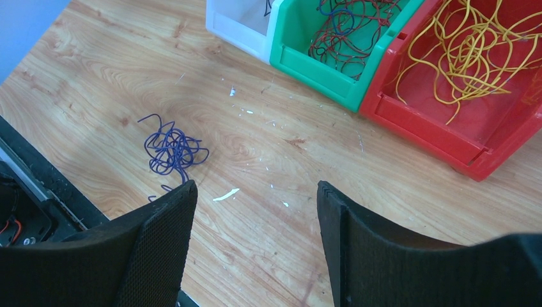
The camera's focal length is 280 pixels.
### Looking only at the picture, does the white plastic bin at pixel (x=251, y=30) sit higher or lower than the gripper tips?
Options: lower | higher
higher

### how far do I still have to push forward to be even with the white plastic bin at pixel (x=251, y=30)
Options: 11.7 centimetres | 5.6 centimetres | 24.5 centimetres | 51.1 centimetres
24.5 centimetres

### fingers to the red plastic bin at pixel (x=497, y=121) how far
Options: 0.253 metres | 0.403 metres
0.253 metres

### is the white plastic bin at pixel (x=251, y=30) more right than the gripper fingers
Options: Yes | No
No

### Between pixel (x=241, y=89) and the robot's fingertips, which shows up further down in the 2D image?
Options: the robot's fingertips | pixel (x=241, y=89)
the robot's fingertips

